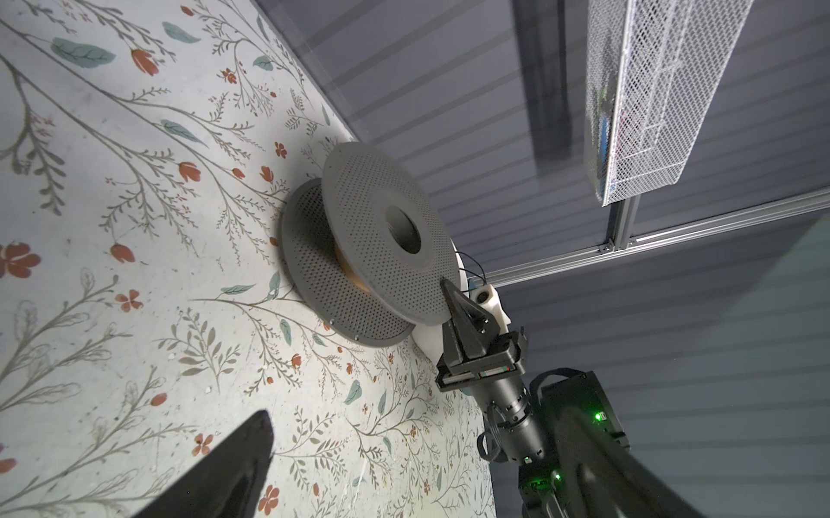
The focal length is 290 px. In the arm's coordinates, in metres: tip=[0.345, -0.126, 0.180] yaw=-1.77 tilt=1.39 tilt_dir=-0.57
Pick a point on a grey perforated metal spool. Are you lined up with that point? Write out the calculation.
Grey perforated metal spool: at (352, 311)
Where the gripper would land if lowered vertically: (129, 466)
Error right in the image ≈ 0.119 m
Error up in the image ≈ 0.138 m
Image right, in the arm's axes = (cos(yaw), sin(yaw)) = (cos(-1.77), sin(-1.77)) = (-0.198, -0.980)
Image up, in the arm's axes = (-sin(yaw), cos(yaw)) = (0.980, -0.198)
Move = error right × image right + error up × image up = 0.119 × (-0.198, -0.980) + 0.138 × (0.980, -0.198) = (0.112, -0.144) m
Goal = tip + move = (0.345, -0.126) + (0.112, -0.144) = (0.457, -0.270) m
Distance to move = √(0.112² + (-0.144)²) = 0.182 m
Lined up (within 0.02 m)? 0.182 ≥ 0.02, so no
